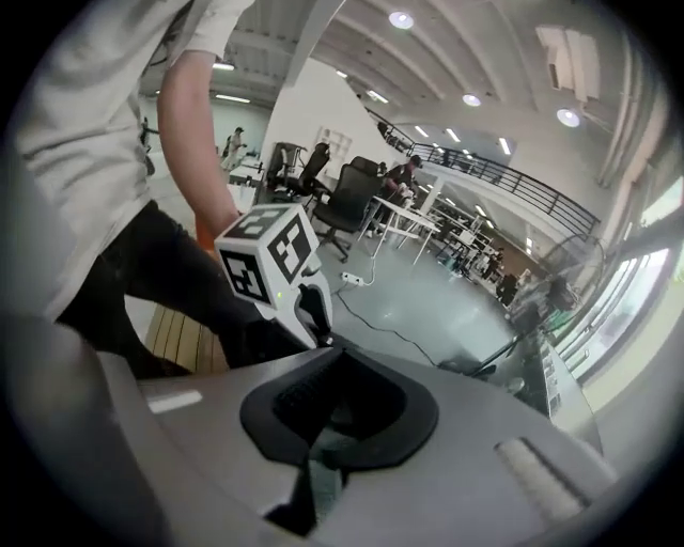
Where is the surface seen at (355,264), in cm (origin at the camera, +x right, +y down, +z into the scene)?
(12.2, -2.5, 192.0)

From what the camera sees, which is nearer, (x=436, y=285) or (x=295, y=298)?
(x=295, y=298)

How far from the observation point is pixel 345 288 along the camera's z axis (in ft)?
4.906

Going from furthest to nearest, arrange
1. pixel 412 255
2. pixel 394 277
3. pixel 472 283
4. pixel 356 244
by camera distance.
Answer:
pixel 472 283
pixel 412 255
pixel 356 244
pixel 394 277

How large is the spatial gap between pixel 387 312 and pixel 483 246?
4755 mm

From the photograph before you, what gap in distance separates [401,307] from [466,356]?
0.933 meters

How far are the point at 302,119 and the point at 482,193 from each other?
195.34 inches

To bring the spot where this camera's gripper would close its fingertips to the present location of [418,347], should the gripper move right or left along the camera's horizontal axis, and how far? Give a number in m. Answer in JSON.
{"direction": "right", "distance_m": 0.645}

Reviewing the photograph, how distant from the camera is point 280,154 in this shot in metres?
2.850

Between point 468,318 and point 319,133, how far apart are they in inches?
199.82

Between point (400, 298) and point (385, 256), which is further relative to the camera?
point (385, 256)

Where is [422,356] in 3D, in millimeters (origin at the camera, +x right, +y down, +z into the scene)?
(656, 763, 1188)

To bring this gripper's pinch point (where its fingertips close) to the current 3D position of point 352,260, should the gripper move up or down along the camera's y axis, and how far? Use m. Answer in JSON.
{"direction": "up", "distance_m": 0.132}

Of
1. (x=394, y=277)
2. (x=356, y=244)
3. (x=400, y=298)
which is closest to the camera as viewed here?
(x=400, y=298)

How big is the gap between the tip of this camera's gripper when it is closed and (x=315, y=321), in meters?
0.162

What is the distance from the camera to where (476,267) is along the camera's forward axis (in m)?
4.389

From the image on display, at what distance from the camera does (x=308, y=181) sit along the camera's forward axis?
2.067 metres

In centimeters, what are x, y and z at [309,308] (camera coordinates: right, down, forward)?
(-5.8, 6.8, 25.5)

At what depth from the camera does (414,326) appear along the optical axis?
145.5cm

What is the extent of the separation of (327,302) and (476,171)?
580.6 cm

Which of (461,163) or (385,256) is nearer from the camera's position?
(385,256)

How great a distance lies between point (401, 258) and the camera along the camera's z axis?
2.709 m

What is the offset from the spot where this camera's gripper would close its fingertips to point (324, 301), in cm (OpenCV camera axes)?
(-2.5, 0.2, 13.8)

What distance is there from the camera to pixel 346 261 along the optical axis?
1888mm

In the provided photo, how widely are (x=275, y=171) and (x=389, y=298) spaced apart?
332.9 centimetres

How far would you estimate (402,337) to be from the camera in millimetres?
1289

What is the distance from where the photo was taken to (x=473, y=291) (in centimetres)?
317.1
